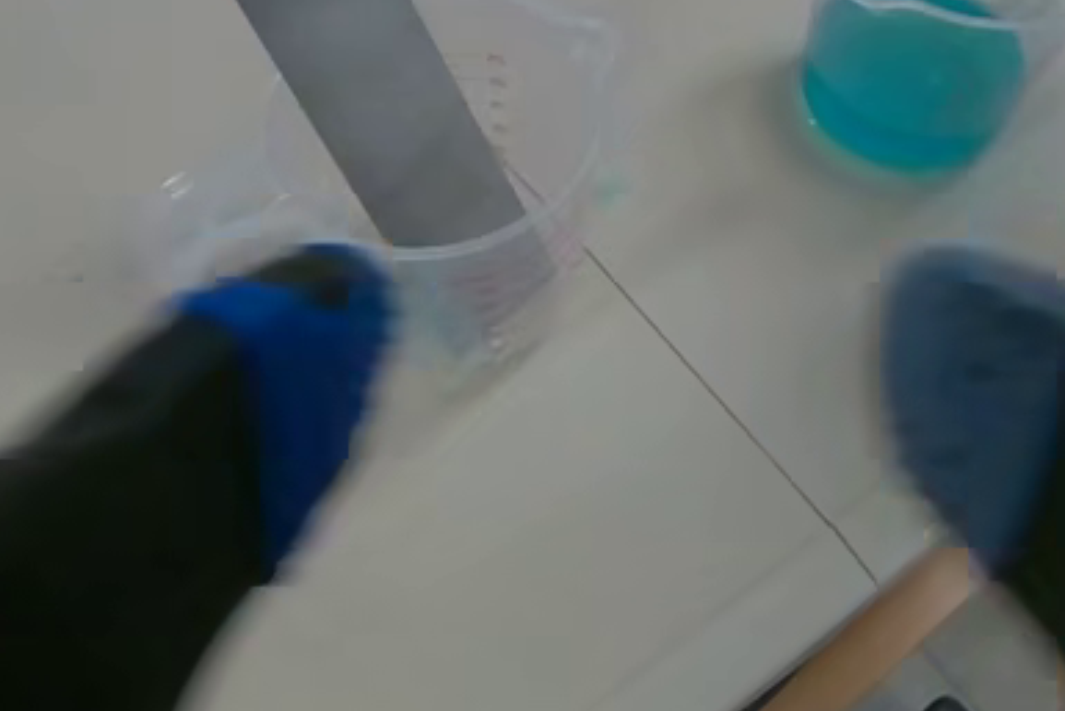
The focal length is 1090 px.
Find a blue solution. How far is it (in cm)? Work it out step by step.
Pixel: (908, 87)
Edges: (805, 50), (1014, 102)
Span in the image = sqrt((1014 - 805)**2 + (102 - 50)**2) = 215 px
Actual span ~ 7.2 cm
Depth = focal length * actual span / span in the image = 1090 * 7.2 / 215 = 36.5 cm
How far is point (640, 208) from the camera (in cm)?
37.7
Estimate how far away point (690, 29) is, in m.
0.425
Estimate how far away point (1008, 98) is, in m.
0.367
